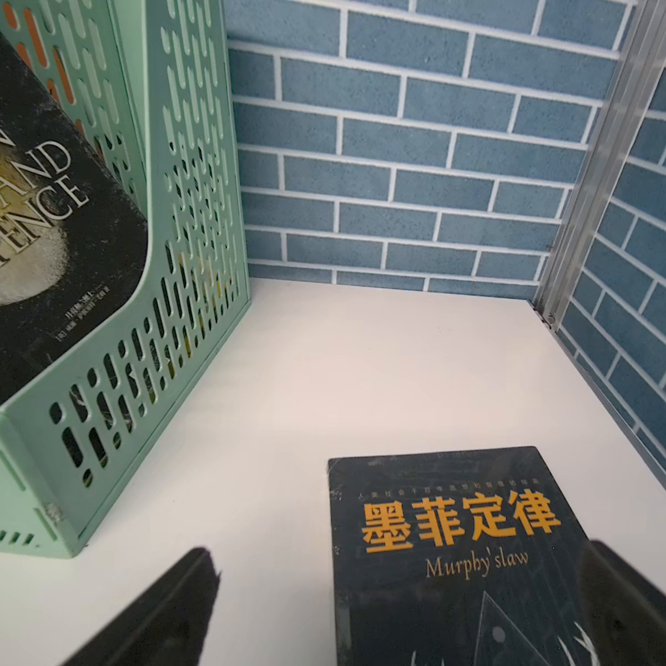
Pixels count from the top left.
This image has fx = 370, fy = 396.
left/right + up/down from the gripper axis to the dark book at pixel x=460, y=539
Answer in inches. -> Right 1.6 inches and down 3.9 inches.
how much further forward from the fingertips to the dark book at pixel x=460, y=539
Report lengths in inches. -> 3.2 inches.
